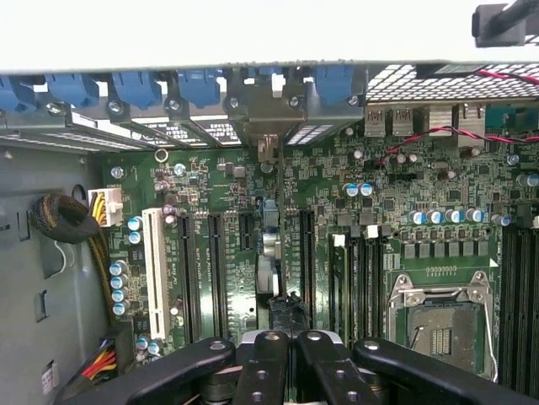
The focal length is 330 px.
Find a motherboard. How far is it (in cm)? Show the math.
Location: (386, 242)
Endpoints: (109, 228), (504, 248)
Size in the image = √((504 - 109)² + (248 - 228)²) = 396 px
Physical size ≈ 27.6 cm
Distance = focal length · physical size / size in the image = 330 · 27.6 / 396 = 23.0 cm
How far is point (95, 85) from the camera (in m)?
0.105
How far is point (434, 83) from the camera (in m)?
0.151
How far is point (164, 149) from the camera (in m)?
0.219
